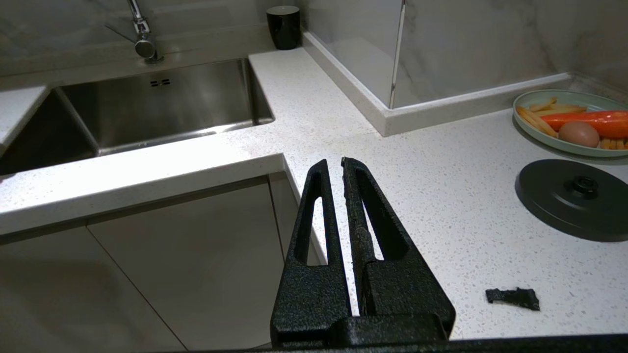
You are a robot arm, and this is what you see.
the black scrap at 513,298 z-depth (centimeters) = 33.0
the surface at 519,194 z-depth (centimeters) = 44.2
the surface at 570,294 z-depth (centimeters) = 33.5
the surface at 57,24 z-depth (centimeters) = 81.4
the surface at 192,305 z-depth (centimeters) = 76.4
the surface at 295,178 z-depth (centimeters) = 49.1
